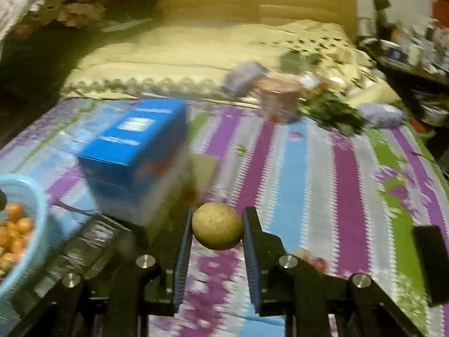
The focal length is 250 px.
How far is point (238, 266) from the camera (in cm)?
33.8
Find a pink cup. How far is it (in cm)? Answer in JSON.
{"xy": [277, 99], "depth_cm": 62.1}
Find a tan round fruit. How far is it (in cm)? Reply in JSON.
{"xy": [218, 225], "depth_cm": 11.0}
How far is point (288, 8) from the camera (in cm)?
140.6
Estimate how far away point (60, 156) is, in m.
0.599
